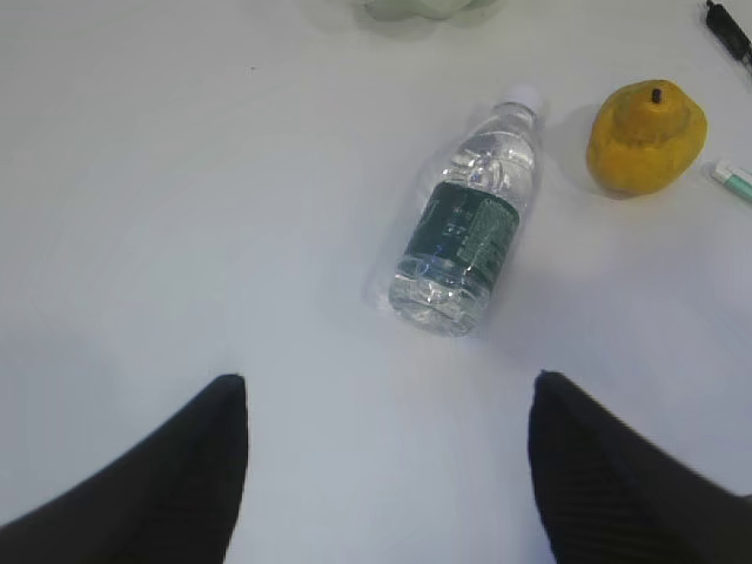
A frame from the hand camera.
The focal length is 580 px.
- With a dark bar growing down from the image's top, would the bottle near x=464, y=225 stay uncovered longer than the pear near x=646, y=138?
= yes
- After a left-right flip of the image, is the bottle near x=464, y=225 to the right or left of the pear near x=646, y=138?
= right
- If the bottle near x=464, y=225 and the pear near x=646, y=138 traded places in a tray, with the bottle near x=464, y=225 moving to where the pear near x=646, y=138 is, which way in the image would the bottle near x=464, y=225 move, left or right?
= right
